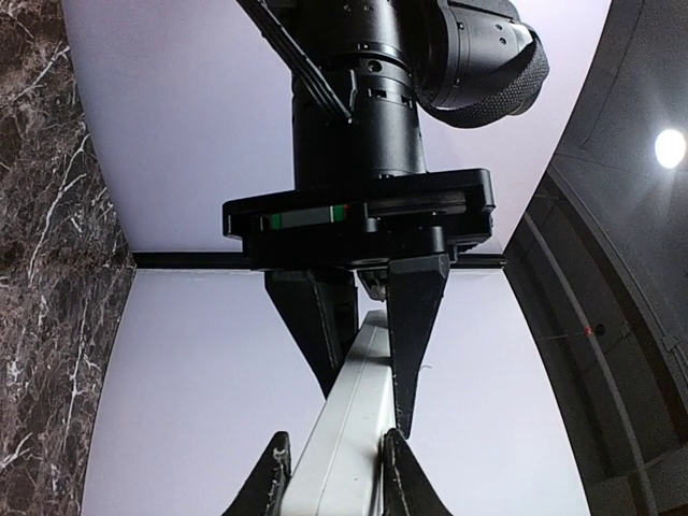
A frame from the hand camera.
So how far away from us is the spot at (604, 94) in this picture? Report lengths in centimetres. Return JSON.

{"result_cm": 220.8}

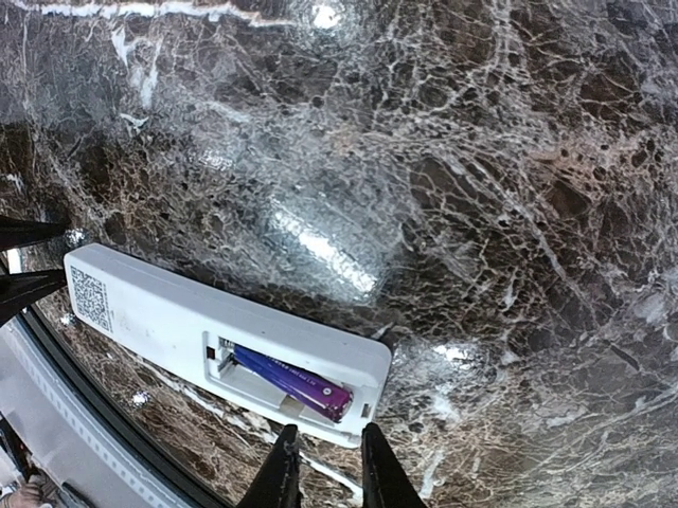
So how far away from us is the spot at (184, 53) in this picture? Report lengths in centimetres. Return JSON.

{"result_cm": 10.9}

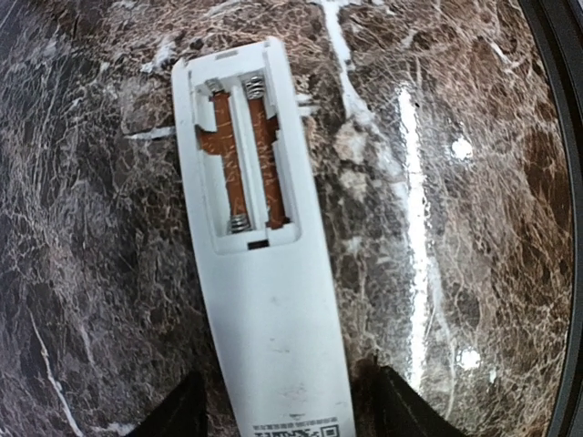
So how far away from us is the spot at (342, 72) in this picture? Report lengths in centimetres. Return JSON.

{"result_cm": 10.3}

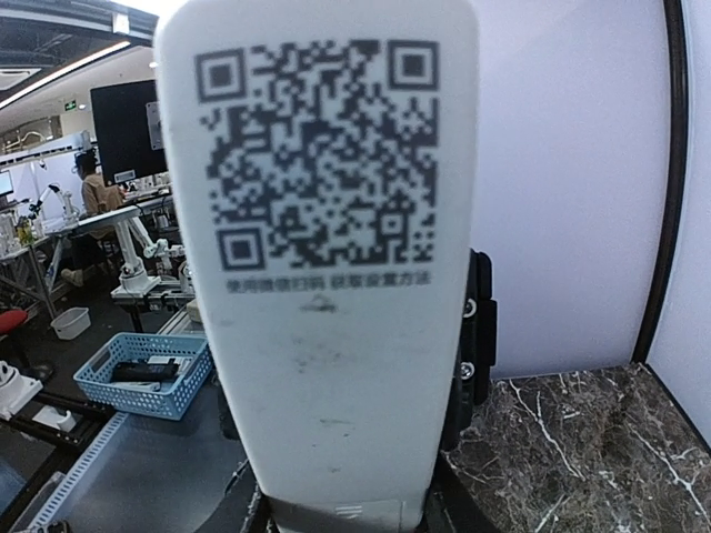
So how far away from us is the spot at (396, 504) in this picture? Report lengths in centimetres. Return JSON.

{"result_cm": 6.8}

